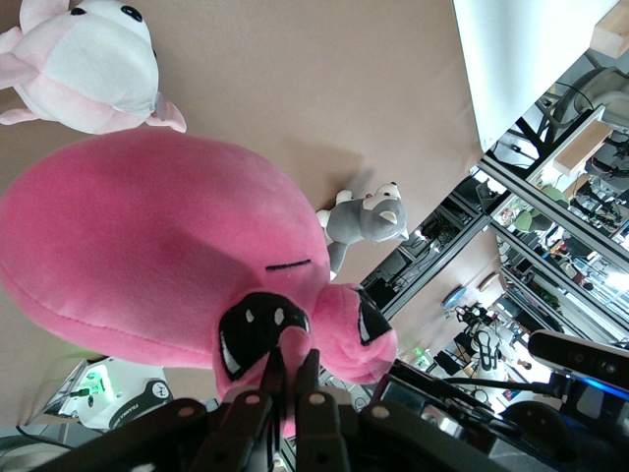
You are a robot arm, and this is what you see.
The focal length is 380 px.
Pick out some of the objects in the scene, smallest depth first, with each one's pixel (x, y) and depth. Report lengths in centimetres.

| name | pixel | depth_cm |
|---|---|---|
| gray husky plush toy | [380, 216] | 82.8 |
| wooden block | [591, 139] | 178.6 |
| blue round object | [452, 298] | 241.7 |

